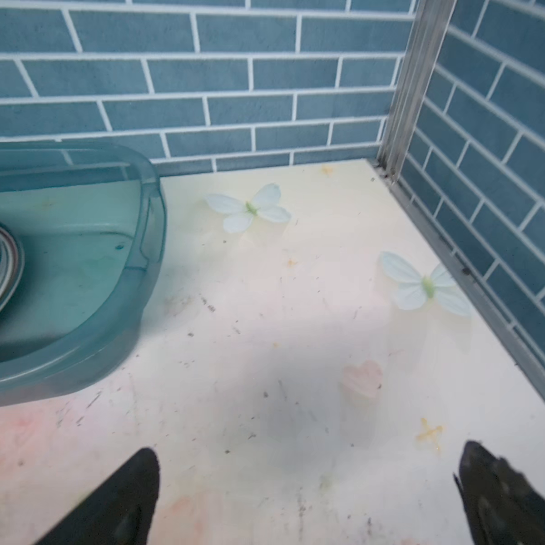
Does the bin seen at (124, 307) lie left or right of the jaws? Left
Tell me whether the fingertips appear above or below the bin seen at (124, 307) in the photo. Below
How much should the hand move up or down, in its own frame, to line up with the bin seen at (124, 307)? 2.3 centimeters down
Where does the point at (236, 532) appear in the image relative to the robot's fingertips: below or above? Below
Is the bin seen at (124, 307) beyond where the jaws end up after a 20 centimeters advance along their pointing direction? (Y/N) N
